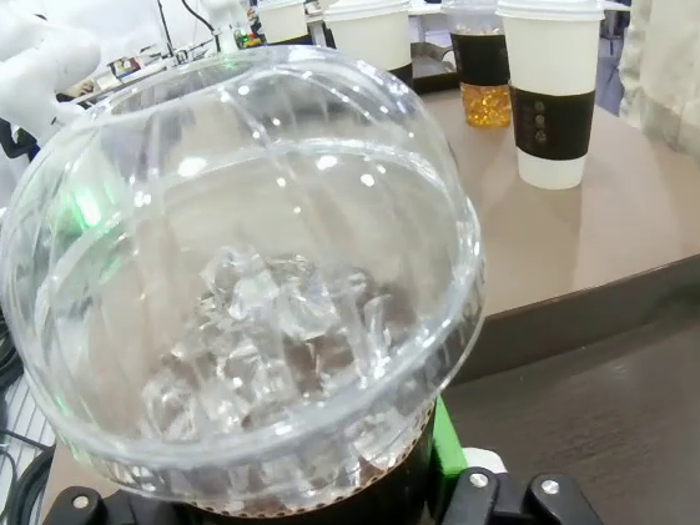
deeper object, the spot at pixel (685, 378) vs the spot at pixel (169, 316): spot at pixel (685, 378)
the spot at pixel (194, 304) distance from lens (cm): 7.4
the spot at pixel (276, 20) z distance from camera (cm): 69.9
